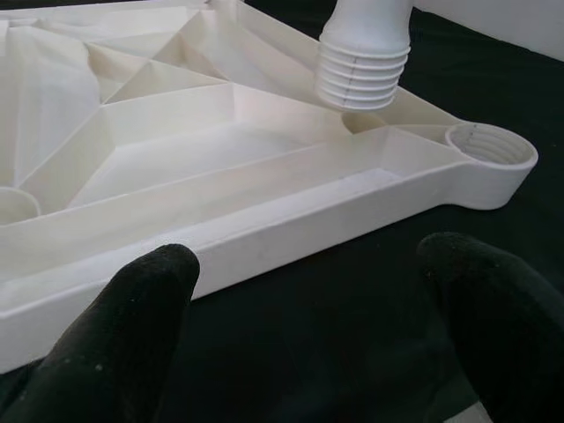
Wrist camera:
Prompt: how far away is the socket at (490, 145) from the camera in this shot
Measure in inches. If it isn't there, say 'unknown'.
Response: 9.2in.

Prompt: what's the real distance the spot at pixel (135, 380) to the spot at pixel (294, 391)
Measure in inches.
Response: 4.0in.

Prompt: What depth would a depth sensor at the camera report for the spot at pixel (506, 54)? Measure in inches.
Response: 19.7in.

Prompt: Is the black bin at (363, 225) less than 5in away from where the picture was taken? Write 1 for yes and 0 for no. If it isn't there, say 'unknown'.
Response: unknown

